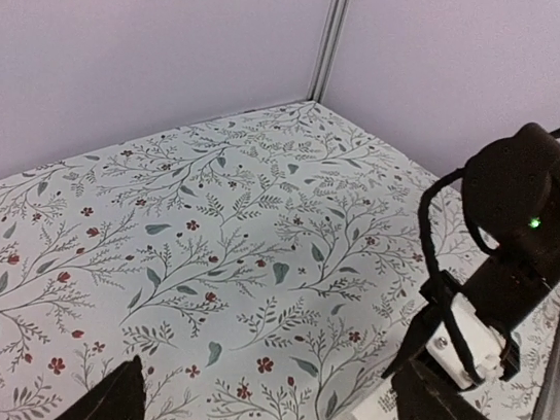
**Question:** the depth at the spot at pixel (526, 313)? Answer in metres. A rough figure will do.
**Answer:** Roughly 0.20 metres.

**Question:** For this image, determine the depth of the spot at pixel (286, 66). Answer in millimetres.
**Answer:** Roughly 750 millimetres.

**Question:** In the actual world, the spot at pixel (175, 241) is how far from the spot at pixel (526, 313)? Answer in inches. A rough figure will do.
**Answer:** Roughly 14 inches.

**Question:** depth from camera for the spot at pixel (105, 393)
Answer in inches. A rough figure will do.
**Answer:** Roughly 3 inches.

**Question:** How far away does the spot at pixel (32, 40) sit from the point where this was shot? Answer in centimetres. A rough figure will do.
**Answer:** Roughly 35 centimetres.

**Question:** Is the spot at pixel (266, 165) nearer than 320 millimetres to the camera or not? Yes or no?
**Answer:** No.

